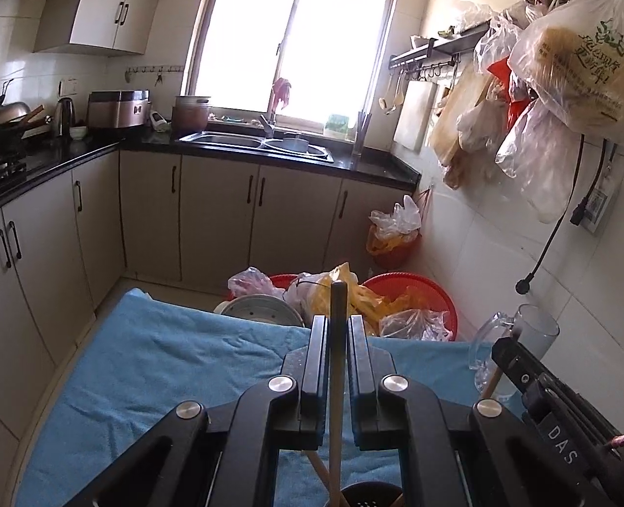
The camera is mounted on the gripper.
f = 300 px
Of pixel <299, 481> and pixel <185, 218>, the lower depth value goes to pixel <299, 481>.
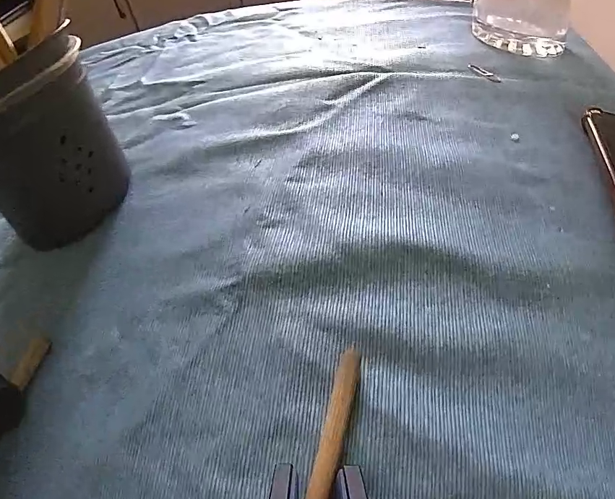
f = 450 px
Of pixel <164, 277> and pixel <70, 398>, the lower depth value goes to pixel <70, 398>.
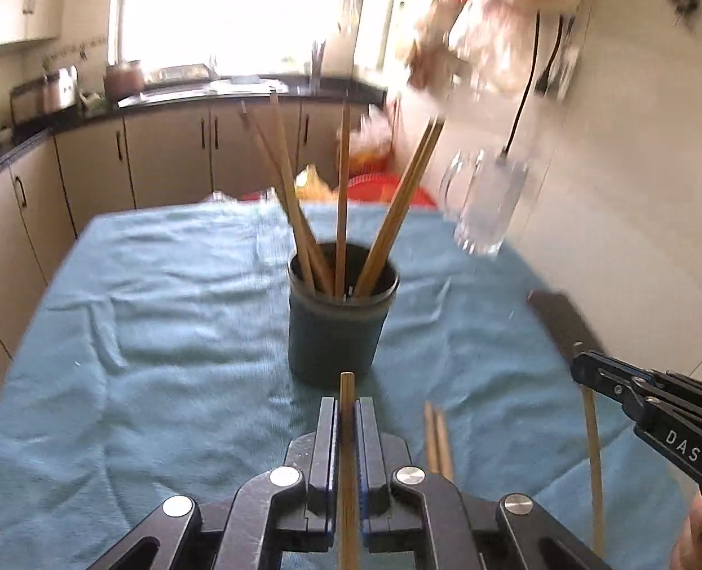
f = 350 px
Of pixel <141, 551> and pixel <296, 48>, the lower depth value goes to pixel <141, 551>.
